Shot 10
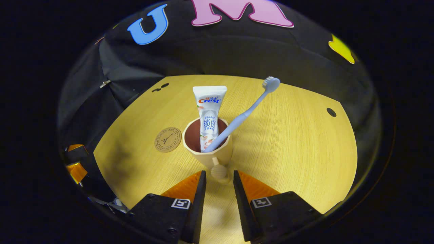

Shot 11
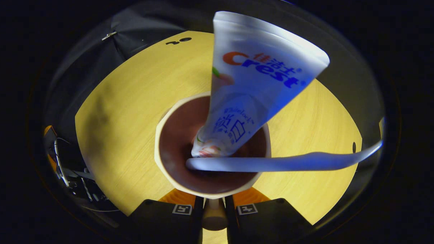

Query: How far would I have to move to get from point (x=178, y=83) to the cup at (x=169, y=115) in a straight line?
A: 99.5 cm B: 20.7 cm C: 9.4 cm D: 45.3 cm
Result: B
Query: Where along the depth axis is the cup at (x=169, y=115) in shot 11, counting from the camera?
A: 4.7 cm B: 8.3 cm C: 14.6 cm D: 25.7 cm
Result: B
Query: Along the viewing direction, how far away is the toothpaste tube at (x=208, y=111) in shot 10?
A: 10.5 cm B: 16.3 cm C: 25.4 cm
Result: B
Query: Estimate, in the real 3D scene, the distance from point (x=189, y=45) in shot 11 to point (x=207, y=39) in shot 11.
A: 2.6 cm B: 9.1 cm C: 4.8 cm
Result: B
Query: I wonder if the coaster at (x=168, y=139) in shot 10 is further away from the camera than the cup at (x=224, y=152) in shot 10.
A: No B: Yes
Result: B
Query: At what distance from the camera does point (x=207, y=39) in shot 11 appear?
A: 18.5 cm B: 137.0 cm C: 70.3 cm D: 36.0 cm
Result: D
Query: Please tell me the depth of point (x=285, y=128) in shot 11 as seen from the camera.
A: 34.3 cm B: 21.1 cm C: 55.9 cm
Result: B
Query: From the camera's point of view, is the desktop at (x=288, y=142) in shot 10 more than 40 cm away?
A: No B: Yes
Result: A
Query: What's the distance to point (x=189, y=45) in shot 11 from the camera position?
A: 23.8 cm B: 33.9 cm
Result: B
